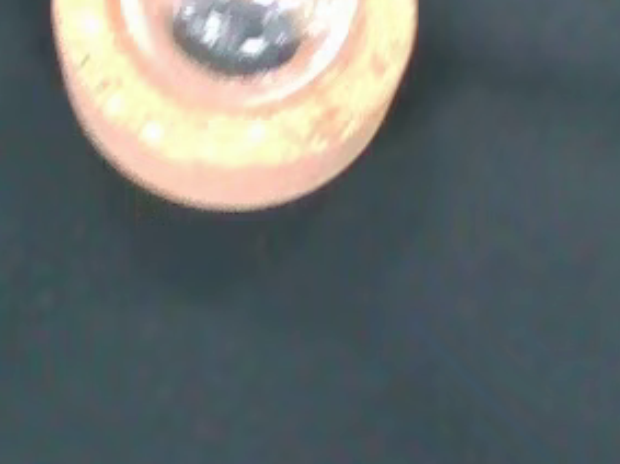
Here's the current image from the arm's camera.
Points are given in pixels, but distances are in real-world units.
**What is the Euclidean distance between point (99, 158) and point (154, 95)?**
29 mm

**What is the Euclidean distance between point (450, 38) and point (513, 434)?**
99 mm

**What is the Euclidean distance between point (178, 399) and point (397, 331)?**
51 mm

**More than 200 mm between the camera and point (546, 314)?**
Yes

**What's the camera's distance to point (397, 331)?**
309 mm

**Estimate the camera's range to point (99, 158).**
313 mm

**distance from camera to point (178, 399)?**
300 mm

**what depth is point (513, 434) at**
305 mm

